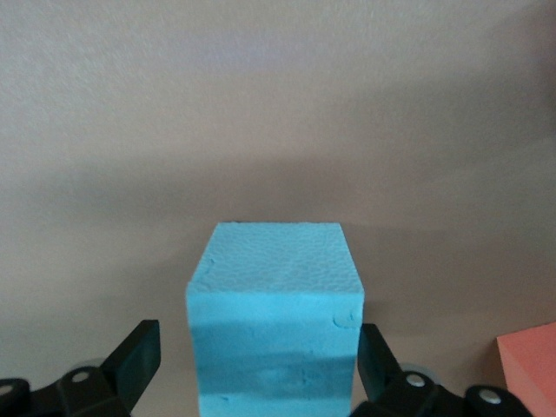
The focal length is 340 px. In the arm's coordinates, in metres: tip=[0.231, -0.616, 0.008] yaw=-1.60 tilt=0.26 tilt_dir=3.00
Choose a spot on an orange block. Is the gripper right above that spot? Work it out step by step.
Orange block: at (527, 351)
Where the gripper would land: (259, 339)
Offset right in the image ≈ 0.137 m
Offset up in the image ≈ -0.014 m
Image right, in the arm's axes = (cos(yaw), sin(yaw)) = (cos(-1.60), sin(-1.60)) = (-0.029, -1.000)
Image up, in the arm's axes = (-sin(yaw), cos(yaw)) = (1.000, -0.029)
Move = offset right × image right + offset up × image up = 0.137 × (-0.029, -1.000) + (-0.014) × (1.000, -0.029) = (-0.018, -0.137) m
Goal = tip + move = (0.231, -0.616) + (-0.018, -0.137) = (0.213, -0.753) m
Distance to move = √((-0.018)² + (-0.137)²) = 0.138 m
Lined up (within 0.02 m)? 0.138 ≥ 0.02, so no
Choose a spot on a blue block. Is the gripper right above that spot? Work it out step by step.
Blue block: at (274, 295)
Where the gripper would land: (259, 339)
Offset right in the image ≈ 0.010 m
Offset up in the image ≈ 0.052 m
Image right, in the arm's axes = (cos(yaw), sin(yaw)) = (cos(-1.60), sin(-1.60)) = (-0.029, -1.000)
Image up, in the arm's axes = (-sin(yaw), cos(yaw)) = (1.000, -0.029)
Move = offset right × image right + offset up × image up = 0.010 × (-0.029, -1.000) + 0.052 × (1.000, -0.029) = (0.052, -0.012) m
Goal = tip + move = (0.231, -0.616) + (0.052, -0.012) = (0.283, -0.628) m
Distance to move = √(0.052² + (-0.012)²) = 0.053 m
Lined up (within 0.02 m)? 0.053 ≥ 0.02, so no
